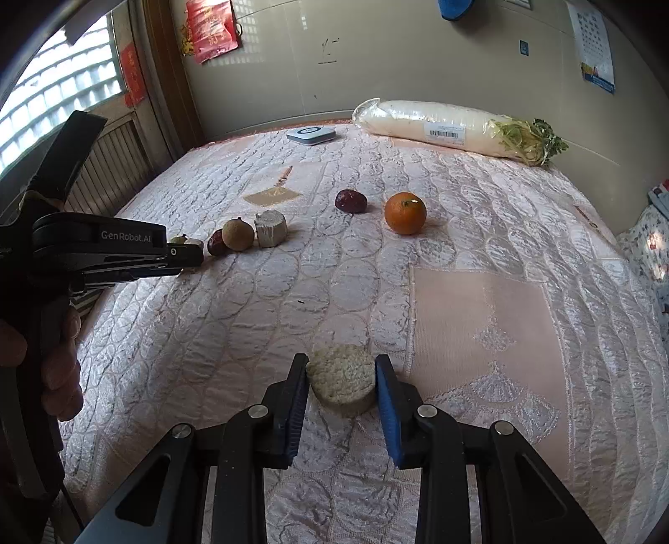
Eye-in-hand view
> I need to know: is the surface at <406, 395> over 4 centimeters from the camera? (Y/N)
Y.
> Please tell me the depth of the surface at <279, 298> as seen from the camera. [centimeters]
16.8
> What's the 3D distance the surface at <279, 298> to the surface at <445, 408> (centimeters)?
12.0
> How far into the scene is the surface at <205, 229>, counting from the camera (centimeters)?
24.3
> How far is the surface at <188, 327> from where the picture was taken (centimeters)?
16.2
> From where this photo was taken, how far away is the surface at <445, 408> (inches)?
4.3
